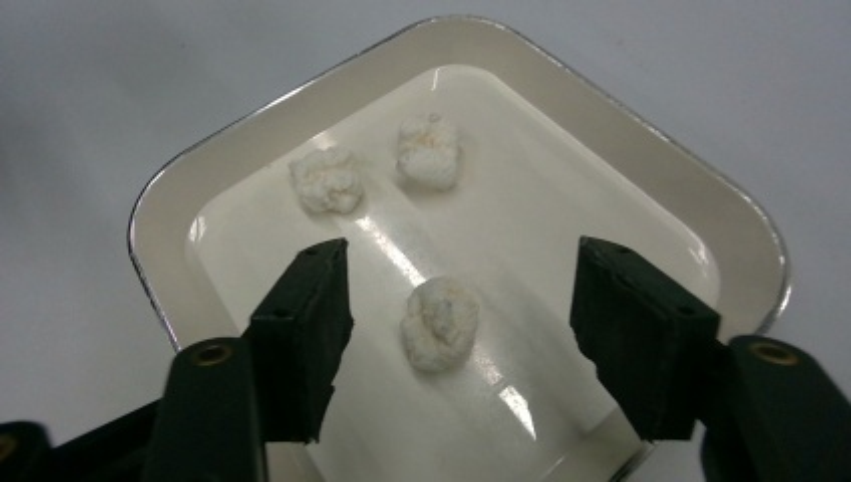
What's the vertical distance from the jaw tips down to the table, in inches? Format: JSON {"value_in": 0.9}
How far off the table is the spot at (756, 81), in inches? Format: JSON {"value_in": 0.0}
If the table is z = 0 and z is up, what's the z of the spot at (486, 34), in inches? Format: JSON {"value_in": 0.6}
